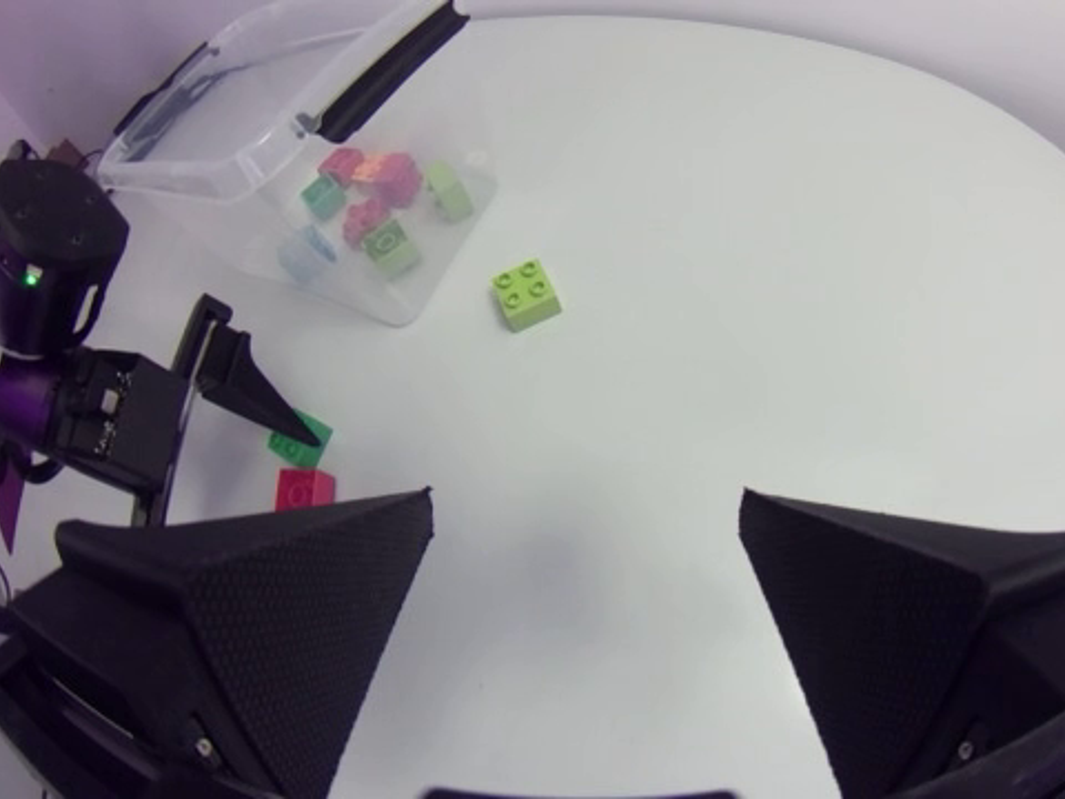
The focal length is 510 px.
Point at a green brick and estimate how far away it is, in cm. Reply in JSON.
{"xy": [526, 296], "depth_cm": 28.9}
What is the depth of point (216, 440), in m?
0.303
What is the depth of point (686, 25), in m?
0.438
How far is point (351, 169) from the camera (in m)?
0.210
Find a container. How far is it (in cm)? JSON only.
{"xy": [305, 147], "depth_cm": 17.6}
